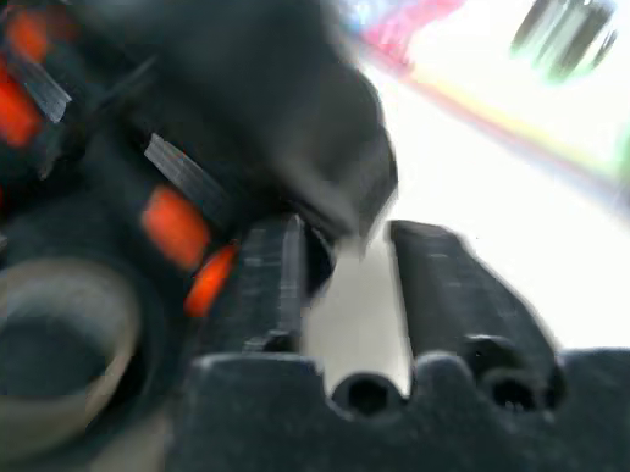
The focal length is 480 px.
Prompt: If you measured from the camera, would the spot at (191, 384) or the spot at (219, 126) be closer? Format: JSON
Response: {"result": "spot at (191, 384)"}

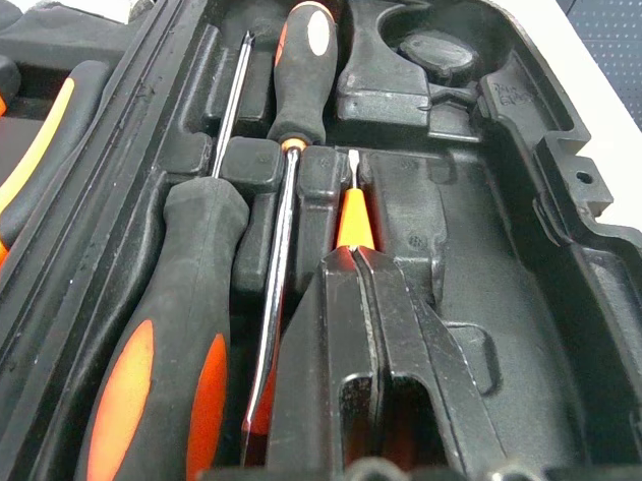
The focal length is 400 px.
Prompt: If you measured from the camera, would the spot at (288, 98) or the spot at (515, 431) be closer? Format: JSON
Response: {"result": "spot at (515, 431)"}

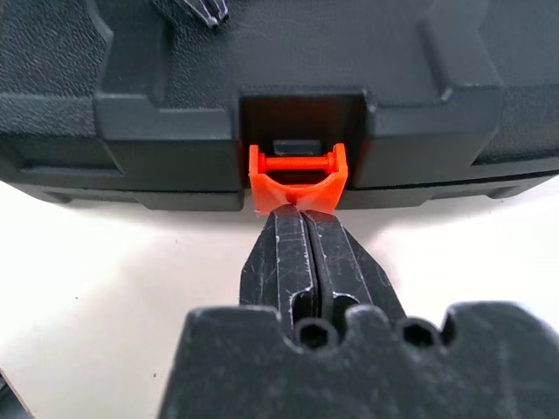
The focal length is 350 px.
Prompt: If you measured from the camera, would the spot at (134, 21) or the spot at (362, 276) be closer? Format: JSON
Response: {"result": "spot at (362, 276)"}

